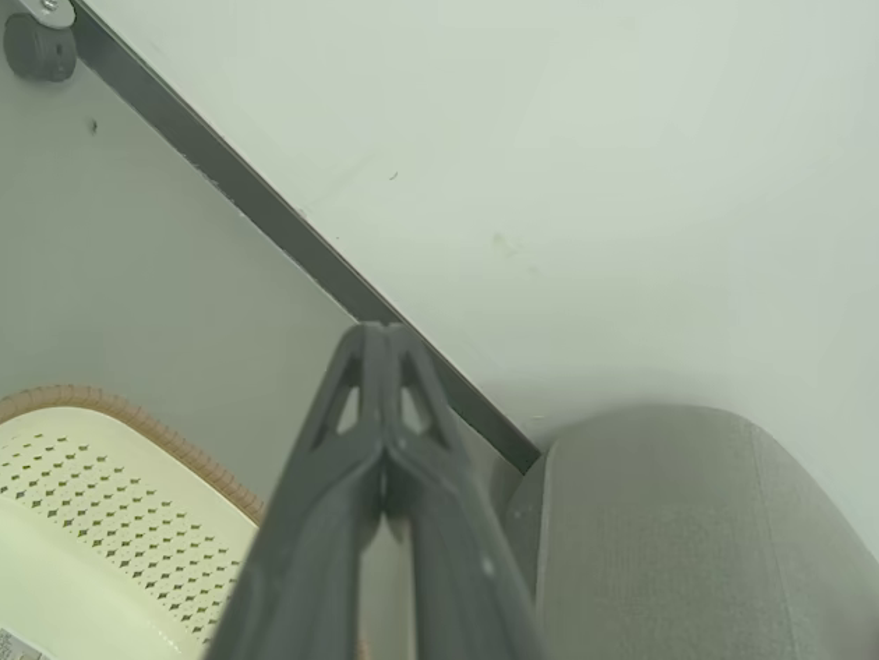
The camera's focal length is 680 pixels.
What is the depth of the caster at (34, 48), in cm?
59.1
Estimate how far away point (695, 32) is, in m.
0.538
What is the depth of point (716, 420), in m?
0.719
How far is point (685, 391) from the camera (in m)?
0.770
